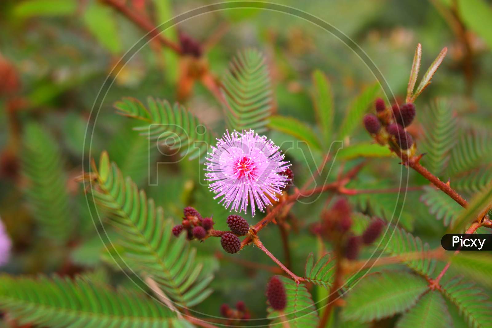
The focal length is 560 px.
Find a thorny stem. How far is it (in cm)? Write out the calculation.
Location: (430, 177)
Edges: (391, 146), (467, 204)
Apparent size = √((467 - 391)² + (204 - 146)²) = 96 px
True size ≈ 2.3 cm
Depth = focal length · true size / apparent size = 560 · 2.3 / 96 = 13.4 cm
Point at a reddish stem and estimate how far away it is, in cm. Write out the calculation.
Location: (446, 268)
Edges: (431, 288), (477, 222)
Apparent size = √((477 - 431)² + (288 - 222)²) = 80 px
True size ≈ 1.9 cm
Depth = focal length · true size / apparent size = 560 · 1.9 / 80 = 13.3 cm
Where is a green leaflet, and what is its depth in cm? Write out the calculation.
Location: (149, 238)
Edges: (99, 164), (200, 301)
Apparent size = √((200 - 99)² + (301 - 164)²) = 170 px
True size ≈ 4.1 cm
Depth = focal length · true size / apparent size = 560 · 4.1 / 170 = 13.5 cm
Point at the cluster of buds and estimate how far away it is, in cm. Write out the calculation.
Location: (208, 231)
Edges: (174, 226), (245, 234)
Apparent size = √((245 - 174)² + (234 - 226)²) = 71 px
True size ≈ 1.6 cm
Depth = focal length · true size / apparent size = 560 · 1.6 / 71 = 12.6 cm
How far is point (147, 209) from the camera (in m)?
0.14
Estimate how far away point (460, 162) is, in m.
0.16
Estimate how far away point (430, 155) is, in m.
0.16
